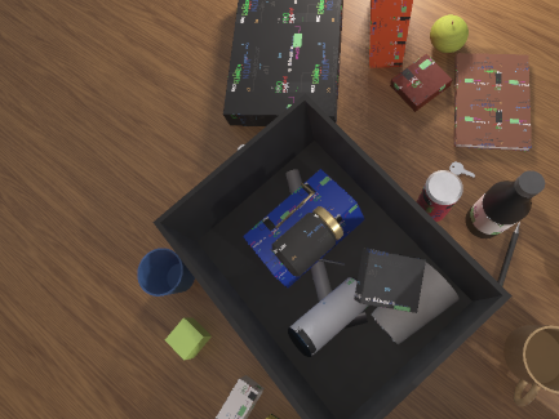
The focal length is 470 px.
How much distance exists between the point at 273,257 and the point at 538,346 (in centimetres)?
43.0

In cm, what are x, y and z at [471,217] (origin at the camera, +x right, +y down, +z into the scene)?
(30.8, 1.2, 74.8)

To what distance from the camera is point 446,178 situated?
0.68m

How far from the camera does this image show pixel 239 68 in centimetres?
87.0

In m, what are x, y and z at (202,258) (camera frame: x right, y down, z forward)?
(-0.126, 0.079, 0.776)

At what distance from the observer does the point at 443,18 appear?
82.3cm

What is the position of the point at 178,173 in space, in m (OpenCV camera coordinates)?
(-0.192, -0.070, 0.897)

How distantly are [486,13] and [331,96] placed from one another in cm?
35.5

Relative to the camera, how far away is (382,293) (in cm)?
66.4

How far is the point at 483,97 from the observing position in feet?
2.69

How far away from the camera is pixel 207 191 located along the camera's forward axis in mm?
723

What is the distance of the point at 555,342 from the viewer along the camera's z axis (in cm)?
72.7

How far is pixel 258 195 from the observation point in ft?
2.82

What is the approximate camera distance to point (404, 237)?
80.0cm
